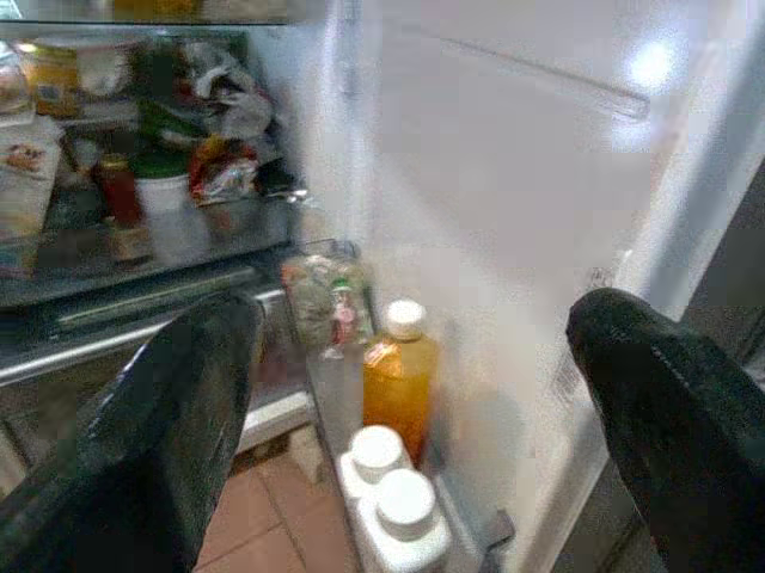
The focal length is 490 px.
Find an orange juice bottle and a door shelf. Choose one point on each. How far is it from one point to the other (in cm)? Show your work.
Orange juice bottle: at (397, 376), depth ≈ 38.2 cm
Door shelf: at (460, 507), depth ≈ 40.9 cm
Difference in the image plane ≈ 12.9 cm
Depth difference = 40.9 - 38.2 = 2.7 cm
Total distance = √(difference in the image plane² + depth difference²) = √(12.9² + 2.7²) = 13.2 cm
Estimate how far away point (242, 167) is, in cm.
76.4
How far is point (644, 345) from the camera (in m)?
0.07
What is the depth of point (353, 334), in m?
0.59
